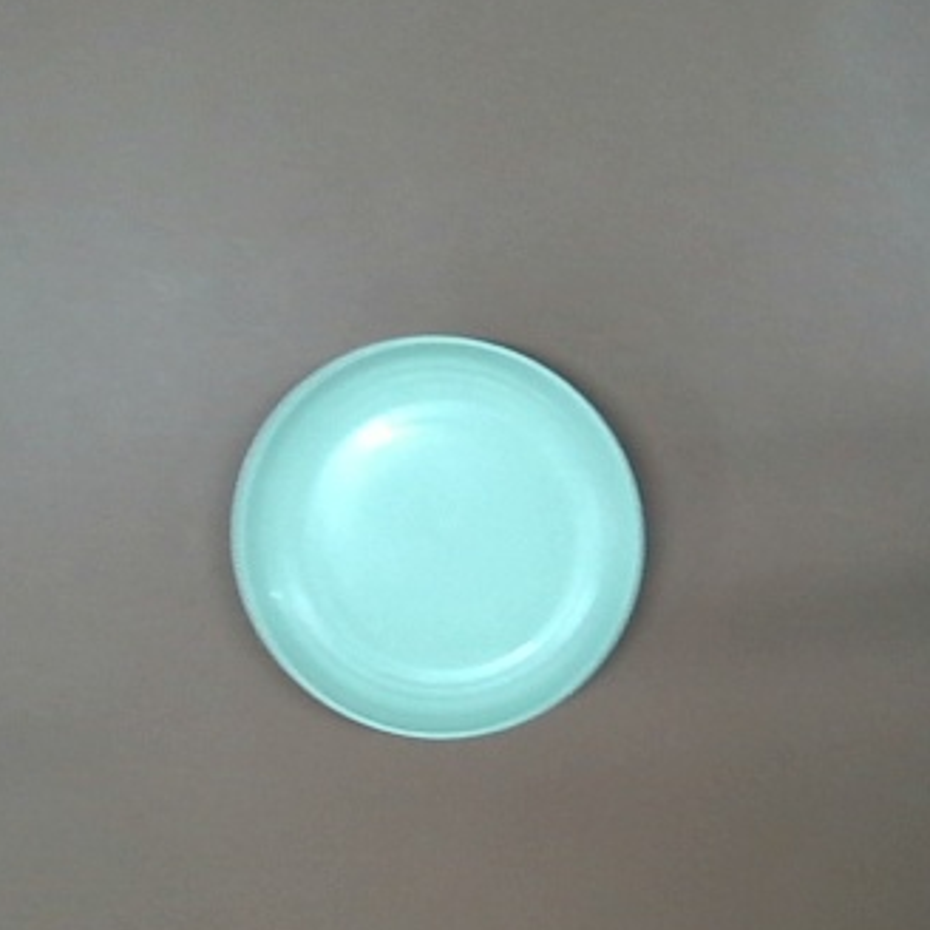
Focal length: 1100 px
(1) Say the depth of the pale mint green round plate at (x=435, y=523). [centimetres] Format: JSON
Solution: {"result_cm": 55.7}
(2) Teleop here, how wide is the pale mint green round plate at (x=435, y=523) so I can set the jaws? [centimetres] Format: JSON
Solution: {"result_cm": 20.0}
